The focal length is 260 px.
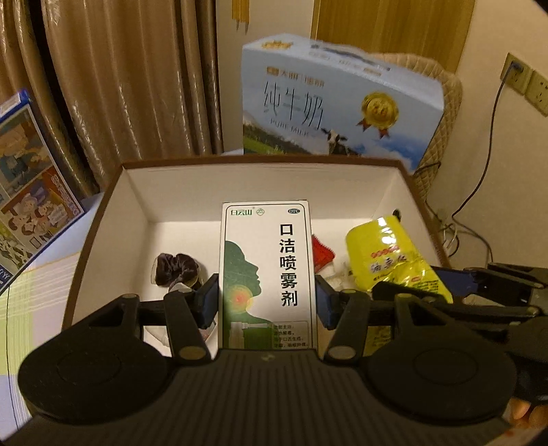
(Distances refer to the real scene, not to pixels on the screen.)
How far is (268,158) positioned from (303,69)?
12.9 cm

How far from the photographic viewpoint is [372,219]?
0.364m

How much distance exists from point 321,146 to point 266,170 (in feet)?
0.363

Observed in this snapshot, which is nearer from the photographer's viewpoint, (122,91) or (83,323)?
(83,323)

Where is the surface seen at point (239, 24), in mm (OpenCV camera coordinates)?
(-91, -612, 640)

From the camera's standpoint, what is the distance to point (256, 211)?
0.155m

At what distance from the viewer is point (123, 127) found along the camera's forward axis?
1.113 meters

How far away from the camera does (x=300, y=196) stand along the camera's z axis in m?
0.324

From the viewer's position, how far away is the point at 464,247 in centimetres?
66.9

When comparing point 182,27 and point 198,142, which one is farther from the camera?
point 198,142

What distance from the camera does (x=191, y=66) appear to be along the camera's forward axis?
0.961m

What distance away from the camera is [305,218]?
15.3 cm

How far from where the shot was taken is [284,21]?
0.413 meters

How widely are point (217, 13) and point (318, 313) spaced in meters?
1.150

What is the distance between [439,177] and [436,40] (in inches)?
17.87

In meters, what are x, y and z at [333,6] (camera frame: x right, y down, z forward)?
(0.109, -0.352, 0.307)

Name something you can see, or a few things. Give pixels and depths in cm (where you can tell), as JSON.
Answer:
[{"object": "dark scrunchie", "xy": [176, 273], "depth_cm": 27.5}, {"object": "red packet", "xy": [321, 252], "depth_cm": 30.0}, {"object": "pouch", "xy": [393, 261], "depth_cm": 15.7}, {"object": "open brown storage box", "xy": [239, 185], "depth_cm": 30.4}, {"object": "blue picture box", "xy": [27, 192]}, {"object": "pale blue milk carton", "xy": [335, 103], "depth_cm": 29.2}]

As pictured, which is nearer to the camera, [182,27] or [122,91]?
[182,27]
